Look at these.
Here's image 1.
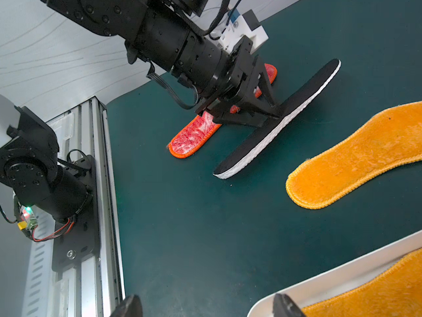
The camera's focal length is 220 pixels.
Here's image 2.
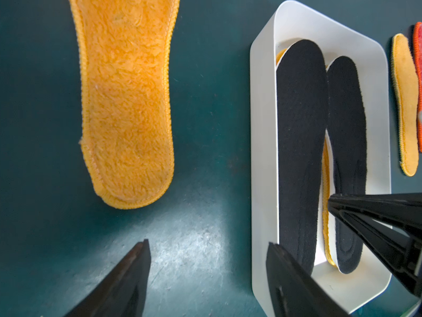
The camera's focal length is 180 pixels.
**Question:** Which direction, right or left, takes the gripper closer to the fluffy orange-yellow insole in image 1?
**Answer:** right

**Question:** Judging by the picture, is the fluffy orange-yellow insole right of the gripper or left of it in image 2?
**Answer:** left

